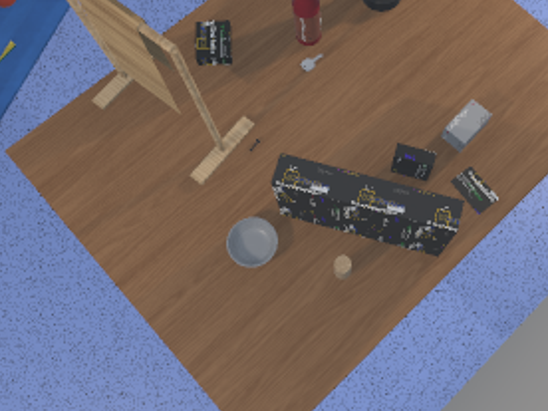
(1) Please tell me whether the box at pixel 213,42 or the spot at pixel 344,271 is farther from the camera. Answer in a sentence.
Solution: Of the box at pixel 213,42 and the spot at pixel 344,271, the more distant from the viewpoint is the box at pixel 213,42.
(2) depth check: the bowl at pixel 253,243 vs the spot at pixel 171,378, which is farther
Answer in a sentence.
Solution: Looking at the bowl at pixel 253,243 and the spot at pixel 171,378, the one further back is the spot at pixel 171,378.
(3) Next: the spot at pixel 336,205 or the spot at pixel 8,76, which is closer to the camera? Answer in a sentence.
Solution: In the depth comparison of the spot at pixel 336,205 and the spot at pixel 8,76, the closer one is the spot at pixel 336,205.
